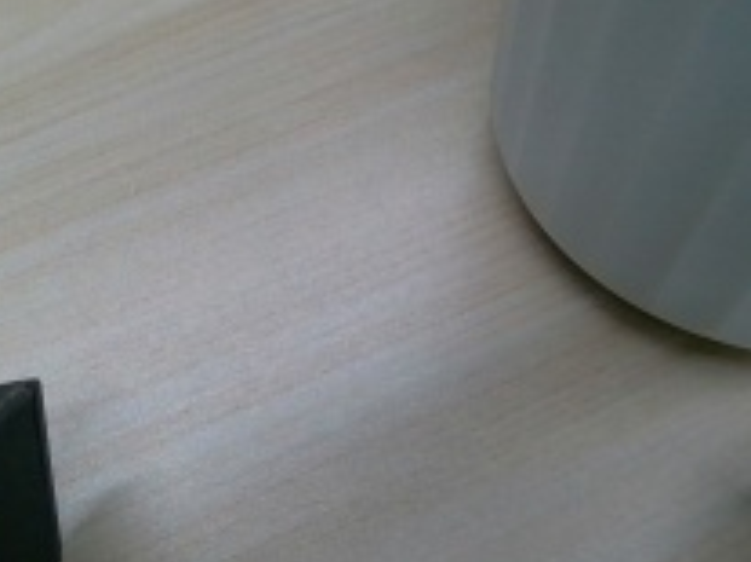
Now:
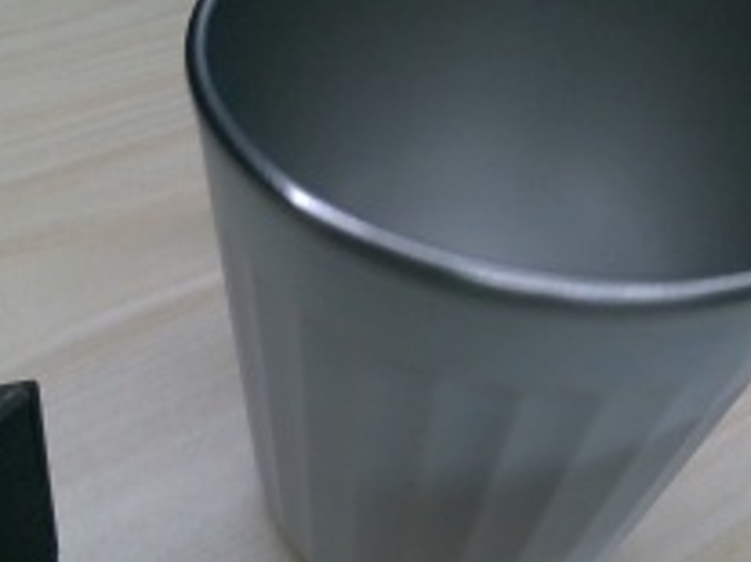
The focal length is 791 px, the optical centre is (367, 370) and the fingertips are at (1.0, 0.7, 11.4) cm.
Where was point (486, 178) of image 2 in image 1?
out of view
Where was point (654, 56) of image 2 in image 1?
out of view
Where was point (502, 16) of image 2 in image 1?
out of view
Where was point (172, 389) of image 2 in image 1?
[351, 54]
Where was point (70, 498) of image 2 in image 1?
[221, 186]
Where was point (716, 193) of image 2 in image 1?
out of view
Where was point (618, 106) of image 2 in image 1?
out of view
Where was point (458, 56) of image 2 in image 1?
out of view
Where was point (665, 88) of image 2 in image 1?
out of view
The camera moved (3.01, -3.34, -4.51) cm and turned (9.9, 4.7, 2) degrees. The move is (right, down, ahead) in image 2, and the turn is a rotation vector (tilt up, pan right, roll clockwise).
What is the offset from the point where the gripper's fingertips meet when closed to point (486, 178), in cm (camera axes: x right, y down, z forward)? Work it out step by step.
Match in image 1: out of view, so can't triangulate
Depth by eye ≈ 14.4 cm
Right of the camera = (x − centre x) × depth / focal length = (486 − 367) × 14.4 / 791 = 2.2 cm
Down from the camera = (y − centre y) × depth / focal length = (178 − 370) × 14.4 / 791 = -3.5 cm
Offset = (right, down, depth) − fingertips = (2.2, -3.5, 14.4) − (1.0, 0.7, 11.4) = (1.2, -4.2, 3.0) cm
Between the fingers? no
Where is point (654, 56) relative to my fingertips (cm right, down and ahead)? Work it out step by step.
Match in image 1: out of view, so can't triangulate
Depth by eye ≈ 12.1 cm
Right of the camera = (x − centre x) × depth / focal length = (654 − 367) × 12.1 / 791 = 4.4 cm
Down from the camera = (y − centre y) × depth / focal length = (56 − 370) × 12.1 / 791 = -4.8 cm
Offset = (right, down, depth) − fingertips = (4.4, -4.8, 12.1) − (1.0, 0.7, 11.4) = (3.4, -5.5, 0.7) cm
Between the fingers? no
